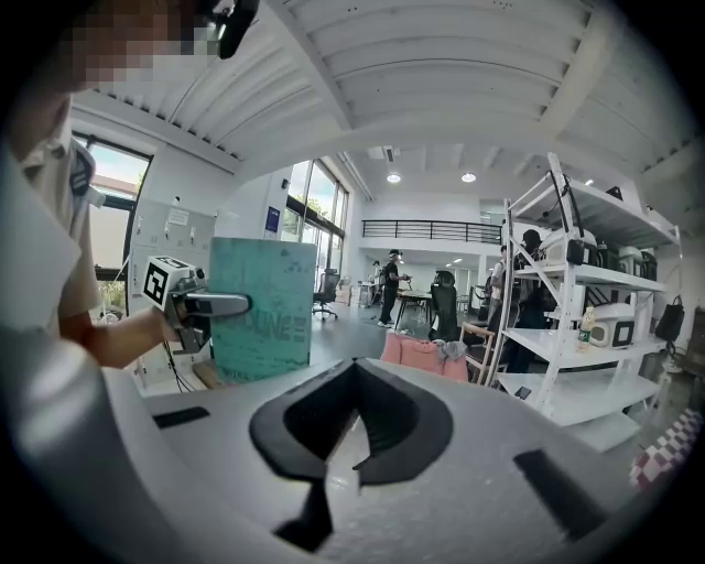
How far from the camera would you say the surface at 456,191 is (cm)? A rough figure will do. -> 563
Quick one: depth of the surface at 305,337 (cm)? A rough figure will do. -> 24
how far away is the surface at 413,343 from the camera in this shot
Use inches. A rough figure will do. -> 51
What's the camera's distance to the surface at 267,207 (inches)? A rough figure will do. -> 113
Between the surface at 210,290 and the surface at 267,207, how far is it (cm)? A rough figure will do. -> 334
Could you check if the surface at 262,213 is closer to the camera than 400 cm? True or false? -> True.
